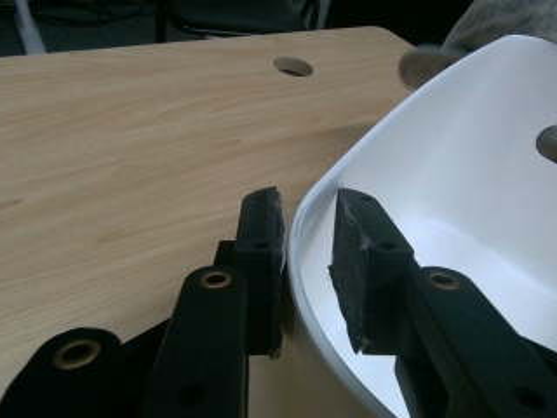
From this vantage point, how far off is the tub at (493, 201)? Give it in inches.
10.1 inches.
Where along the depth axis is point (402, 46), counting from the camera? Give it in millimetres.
582 millimetres.
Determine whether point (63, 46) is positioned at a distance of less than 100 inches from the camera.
Yes.
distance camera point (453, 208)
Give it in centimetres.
26.5 centimetres.
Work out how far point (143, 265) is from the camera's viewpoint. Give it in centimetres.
23.2 centimetres.
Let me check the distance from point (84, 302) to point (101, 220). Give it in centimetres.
6.1 centimetres.
